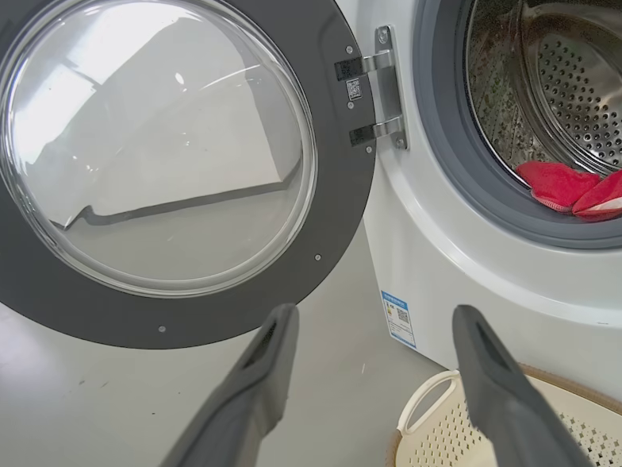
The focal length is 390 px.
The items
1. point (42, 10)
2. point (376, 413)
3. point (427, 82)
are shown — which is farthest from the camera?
point (376, 413)

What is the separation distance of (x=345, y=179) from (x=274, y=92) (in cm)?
12.8

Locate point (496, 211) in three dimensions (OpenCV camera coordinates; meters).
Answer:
(0.211, -0.025, 0.421)

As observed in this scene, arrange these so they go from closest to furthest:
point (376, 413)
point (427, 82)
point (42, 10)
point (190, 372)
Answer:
point (42, 10)
point (427, 82)
point (376, 413)
point (190, 372)

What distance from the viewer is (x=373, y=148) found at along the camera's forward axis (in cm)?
48.6

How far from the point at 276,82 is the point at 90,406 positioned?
0.706 metres

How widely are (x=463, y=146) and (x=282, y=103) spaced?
218 mm

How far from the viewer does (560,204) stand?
1.264 ft

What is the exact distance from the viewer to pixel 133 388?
2.576 ft

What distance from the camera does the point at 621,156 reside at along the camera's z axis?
21.96 inches

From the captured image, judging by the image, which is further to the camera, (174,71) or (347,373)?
(347,373)

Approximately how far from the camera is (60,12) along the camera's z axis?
0.356 m

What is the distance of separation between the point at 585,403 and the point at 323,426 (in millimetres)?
381

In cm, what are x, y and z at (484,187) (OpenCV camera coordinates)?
(20.0, -5.4, 43.0)

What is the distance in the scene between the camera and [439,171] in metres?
0.469

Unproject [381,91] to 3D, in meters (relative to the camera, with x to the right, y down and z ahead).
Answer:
(0.085, -0.172, 0.471)

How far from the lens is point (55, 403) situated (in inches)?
30.72

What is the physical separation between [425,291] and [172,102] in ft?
1.339

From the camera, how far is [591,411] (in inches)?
14.72

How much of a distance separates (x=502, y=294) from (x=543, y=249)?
7.7 cm

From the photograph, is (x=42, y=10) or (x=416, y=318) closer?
(x=42, y=10)

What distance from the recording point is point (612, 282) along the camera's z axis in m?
0.336

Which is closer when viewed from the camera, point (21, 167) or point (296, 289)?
point (21, 167)
